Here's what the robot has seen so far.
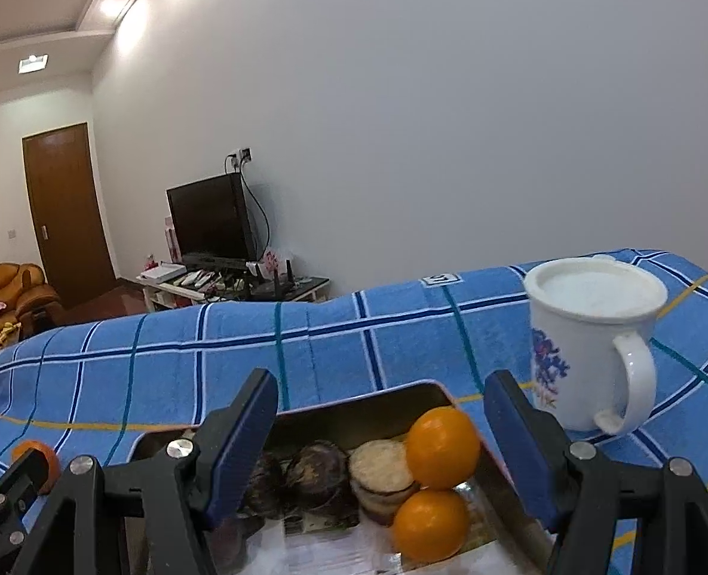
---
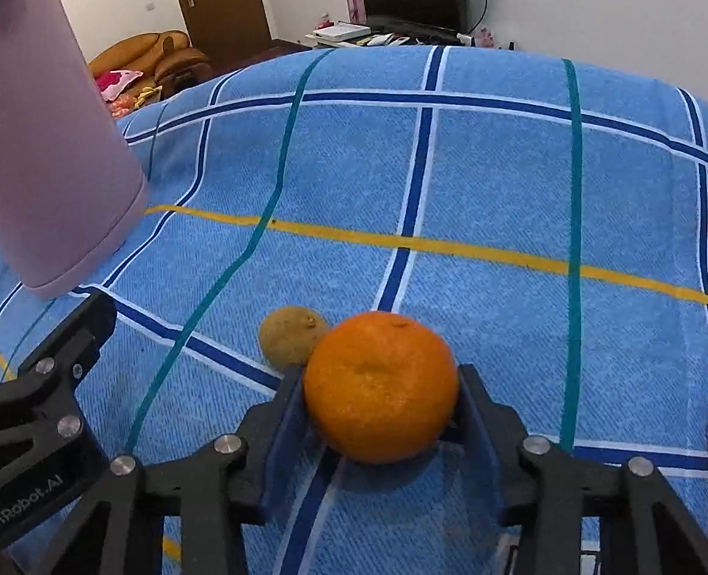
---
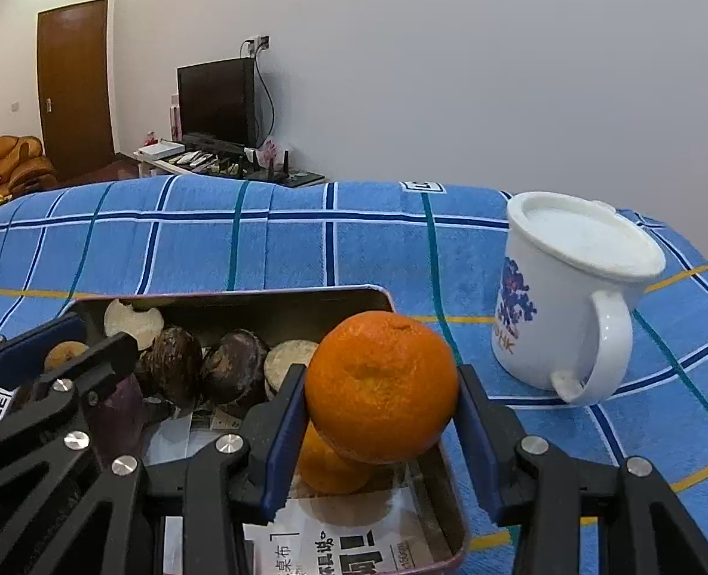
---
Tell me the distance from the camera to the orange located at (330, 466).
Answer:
Estimated at 13.3 cm.
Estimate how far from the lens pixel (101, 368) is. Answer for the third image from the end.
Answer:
Somewhere near 30.5 cm.
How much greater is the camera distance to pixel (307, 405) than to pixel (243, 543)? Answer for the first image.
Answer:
Estimated 11.9 cm.
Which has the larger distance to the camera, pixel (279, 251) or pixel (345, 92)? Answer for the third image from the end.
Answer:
It would be pixel (279, 251).
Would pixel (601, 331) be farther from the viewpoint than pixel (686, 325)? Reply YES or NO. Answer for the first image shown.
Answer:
NO
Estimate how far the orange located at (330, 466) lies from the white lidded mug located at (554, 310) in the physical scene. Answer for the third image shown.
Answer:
Looks like 13.0 cm.
